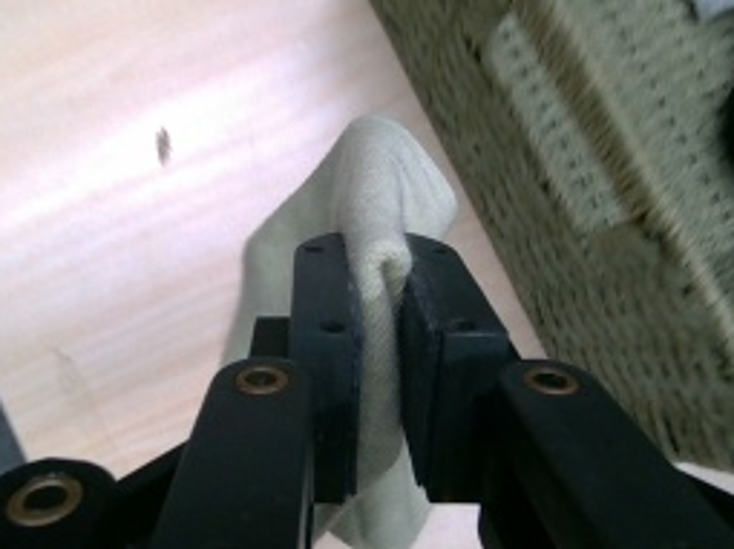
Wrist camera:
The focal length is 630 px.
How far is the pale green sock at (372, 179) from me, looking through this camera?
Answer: 12.6 cm.
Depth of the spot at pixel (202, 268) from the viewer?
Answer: 28.0 cm.
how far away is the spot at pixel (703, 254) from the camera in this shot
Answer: 30.9 cm.
